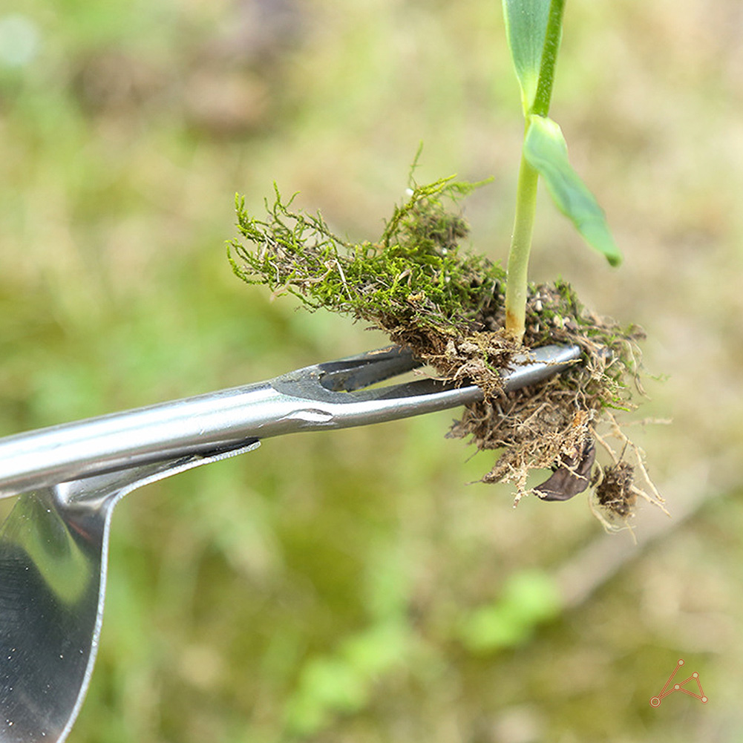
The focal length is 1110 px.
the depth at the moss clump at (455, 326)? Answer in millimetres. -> Approximately 243 millimetres.
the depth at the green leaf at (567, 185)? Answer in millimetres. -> Approximately 202 millimetres.
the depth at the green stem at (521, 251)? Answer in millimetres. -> Approximately 238 millimetres.
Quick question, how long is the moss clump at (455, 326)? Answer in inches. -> close to 4 inches
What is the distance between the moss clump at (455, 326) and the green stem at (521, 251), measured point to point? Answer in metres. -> It comes to 0.02 metres.
